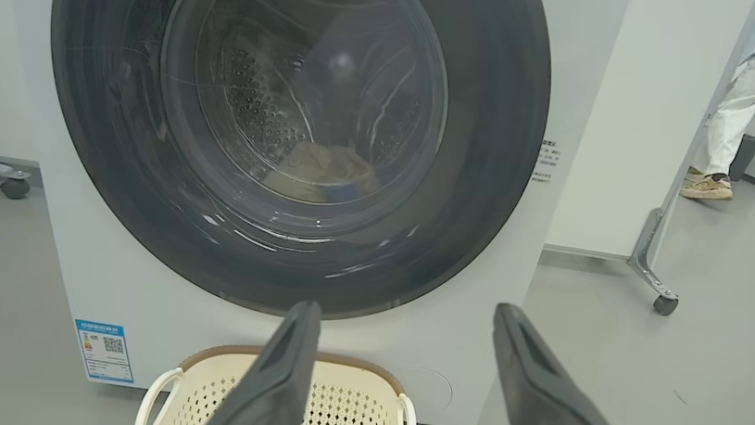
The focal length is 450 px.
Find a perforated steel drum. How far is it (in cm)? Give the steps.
Pixel: (247, 94)
Endpoints: (168, 97), (443, 66)
Span in the image = sqrt((443 - 168)^2 + (97 - 66)^2) = 277 px
Actual span ≈ 27.9 cm
Distance from the camera = focal length * actual span / span in the image = 450 * 27.9 / 277 = 45.3 cm
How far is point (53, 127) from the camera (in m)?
0.45
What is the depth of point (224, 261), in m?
0.49
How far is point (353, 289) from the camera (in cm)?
50.3
